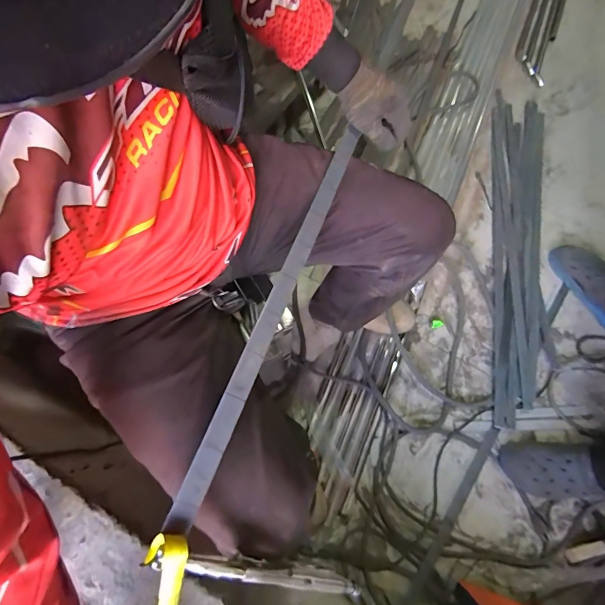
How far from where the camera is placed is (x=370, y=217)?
0.493 meters

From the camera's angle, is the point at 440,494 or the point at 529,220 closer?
the point at 440,494

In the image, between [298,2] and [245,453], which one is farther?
[298,2]

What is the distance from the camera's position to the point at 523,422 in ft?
2.847

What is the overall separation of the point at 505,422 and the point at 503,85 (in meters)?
1.188

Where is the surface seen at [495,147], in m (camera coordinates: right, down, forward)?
(0.656, -0.526, 1.214)

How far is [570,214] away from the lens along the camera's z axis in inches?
44.48

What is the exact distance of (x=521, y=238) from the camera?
1056 mm

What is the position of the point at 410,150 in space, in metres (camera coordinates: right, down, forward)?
(0.349, -0.494, 1.159)

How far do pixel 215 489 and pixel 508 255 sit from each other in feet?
3.366

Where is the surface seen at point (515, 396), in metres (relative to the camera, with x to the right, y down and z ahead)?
(0.527, 0.231, 0.883)

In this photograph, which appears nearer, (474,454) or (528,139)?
(474,454)

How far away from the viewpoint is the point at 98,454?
25.52 inches

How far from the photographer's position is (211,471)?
1.092 feet

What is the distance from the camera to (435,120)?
122.1 centimetres

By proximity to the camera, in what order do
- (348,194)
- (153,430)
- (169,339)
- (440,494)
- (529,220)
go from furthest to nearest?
(529,220), (440,494), (348,194), (169,339), (153,430)

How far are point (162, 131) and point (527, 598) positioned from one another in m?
1.057

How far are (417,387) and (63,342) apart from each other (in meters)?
0.772

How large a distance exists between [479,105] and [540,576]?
1.377 metres

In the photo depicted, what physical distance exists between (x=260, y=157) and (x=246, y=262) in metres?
0.144

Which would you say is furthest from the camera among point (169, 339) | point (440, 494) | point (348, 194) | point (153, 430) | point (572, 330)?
point (572, 330)

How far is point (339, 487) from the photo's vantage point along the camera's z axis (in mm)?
785

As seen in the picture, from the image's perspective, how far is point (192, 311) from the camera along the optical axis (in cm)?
43.5
